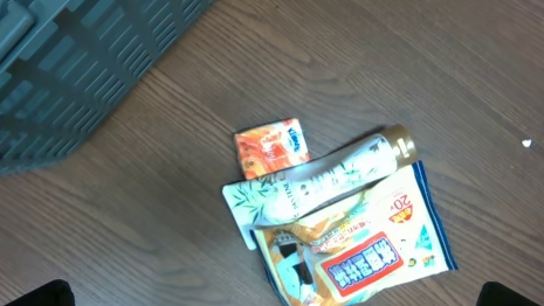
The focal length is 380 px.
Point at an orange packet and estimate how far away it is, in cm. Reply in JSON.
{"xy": [272, 145], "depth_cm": 41.6}
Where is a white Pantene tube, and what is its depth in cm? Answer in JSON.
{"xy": [272, 199], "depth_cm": 41.1}
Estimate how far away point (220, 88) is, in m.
0.441
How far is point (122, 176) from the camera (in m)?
0.429
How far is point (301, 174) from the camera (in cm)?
41.3
